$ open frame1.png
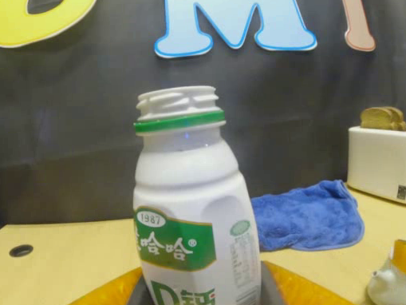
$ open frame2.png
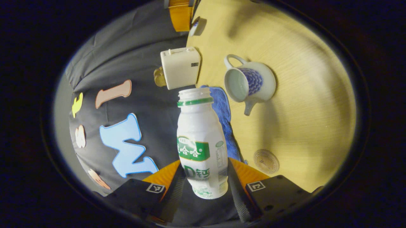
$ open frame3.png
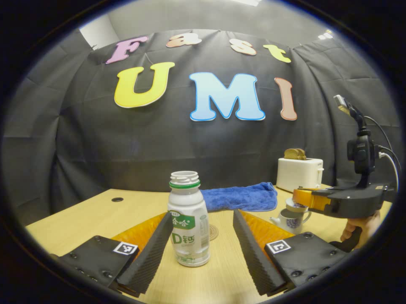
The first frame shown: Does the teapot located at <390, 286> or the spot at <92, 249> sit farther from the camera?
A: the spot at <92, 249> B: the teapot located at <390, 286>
A
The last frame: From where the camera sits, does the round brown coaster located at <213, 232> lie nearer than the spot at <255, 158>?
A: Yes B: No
A
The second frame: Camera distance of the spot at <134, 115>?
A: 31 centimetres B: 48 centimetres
B
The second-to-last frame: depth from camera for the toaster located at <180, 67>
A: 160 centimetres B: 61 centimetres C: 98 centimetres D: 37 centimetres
D
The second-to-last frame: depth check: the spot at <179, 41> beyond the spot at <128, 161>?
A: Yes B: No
A
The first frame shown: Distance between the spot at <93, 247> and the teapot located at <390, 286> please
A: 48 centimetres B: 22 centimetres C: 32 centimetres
A
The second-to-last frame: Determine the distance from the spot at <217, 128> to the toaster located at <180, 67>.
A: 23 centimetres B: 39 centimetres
B
